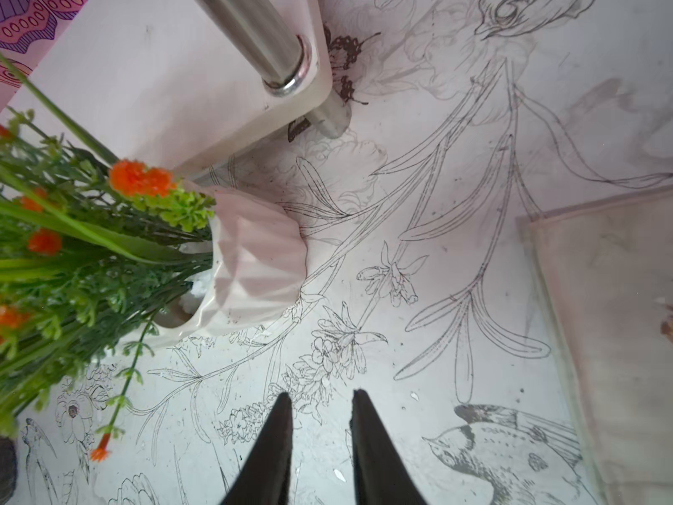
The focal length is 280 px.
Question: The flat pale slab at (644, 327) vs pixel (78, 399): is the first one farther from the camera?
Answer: No

